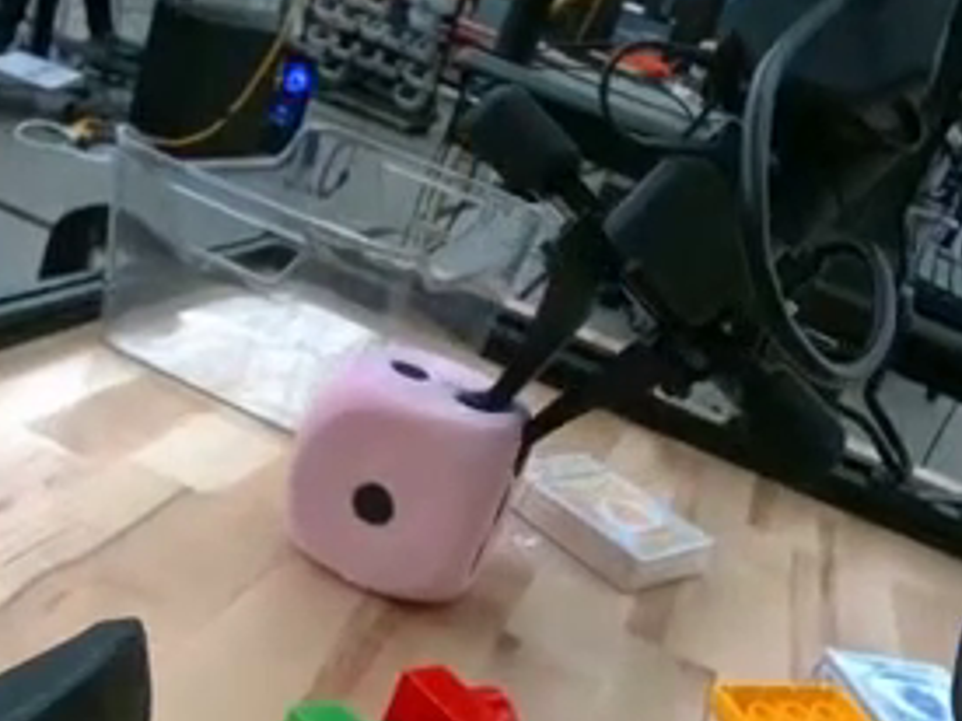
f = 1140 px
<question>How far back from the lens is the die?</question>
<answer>approx. 42.8 centimetres</answer>
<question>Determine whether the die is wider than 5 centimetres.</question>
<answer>yep</answer>
